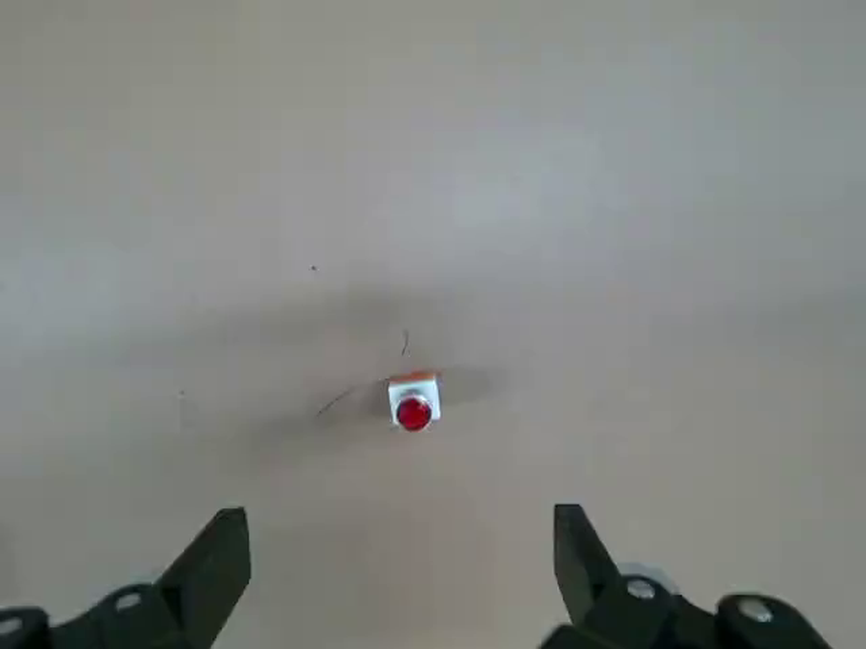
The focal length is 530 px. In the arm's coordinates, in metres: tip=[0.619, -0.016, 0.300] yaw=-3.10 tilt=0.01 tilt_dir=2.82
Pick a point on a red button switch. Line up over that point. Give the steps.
Red button switch: pixel (413, 403)
Spot straight below the gripper: (423, 349)
Offset right in the picture ≈ -0.005 m
Offset up in the picture ≈ -0.026 m
Picture right, in the arm's axes = (cos(yaw), sin(yaw)) = (cos(-3.10), sin(-3.10)) = (-0.999, -0.042)
Picture up, in the arm's axes = (-sin(yaw), cos(yaw)) = (0.042, -0.999)
Move = offset right × picture right + offset up × picture up = -0.005 × (-0.999, -0.042) + (-0.026) × (0.042, -0.999) = (0.004, 0.026) m
Target = tip + move = (0.619, -0.016) + (0.004, 0.026) = (0.623, 0.010) m
Length of the move = √(0.004² + 0.026²) = 0.026 m
Already lined up (within 0.02 m)? 0.026 ≥ 0.02, so no
